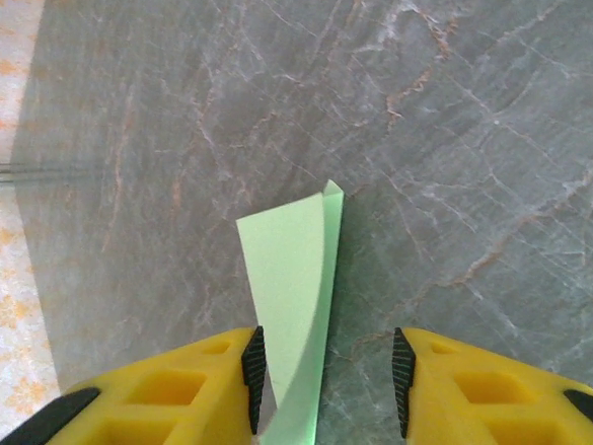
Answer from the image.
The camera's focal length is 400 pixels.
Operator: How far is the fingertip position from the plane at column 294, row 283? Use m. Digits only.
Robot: 0.117
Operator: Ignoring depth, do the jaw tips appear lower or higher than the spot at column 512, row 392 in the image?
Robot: higher
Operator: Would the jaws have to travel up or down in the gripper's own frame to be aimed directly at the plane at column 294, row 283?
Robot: down
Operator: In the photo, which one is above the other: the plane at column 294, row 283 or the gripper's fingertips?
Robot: the plane at column 294, row 283
